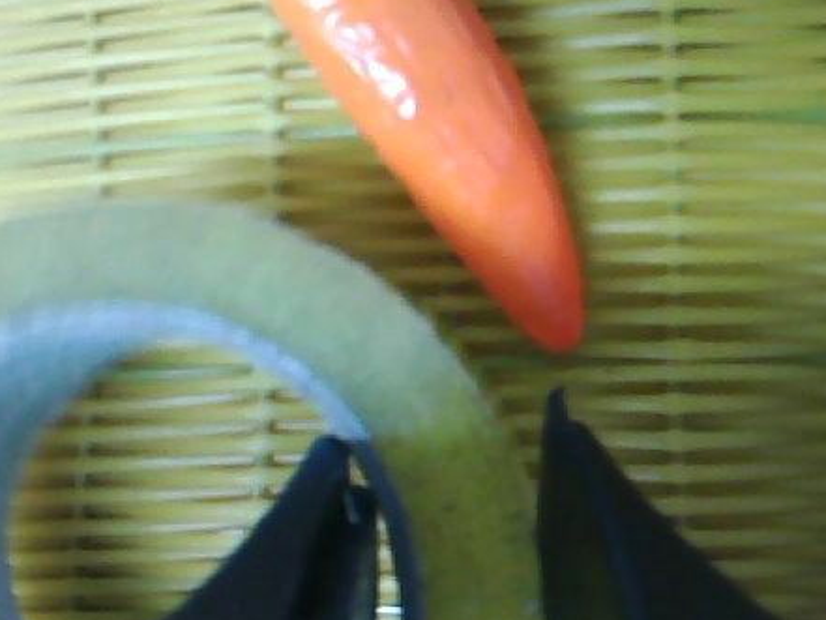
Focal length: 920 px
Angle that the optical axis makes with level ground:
80°
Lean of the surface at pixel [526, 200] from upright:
70°
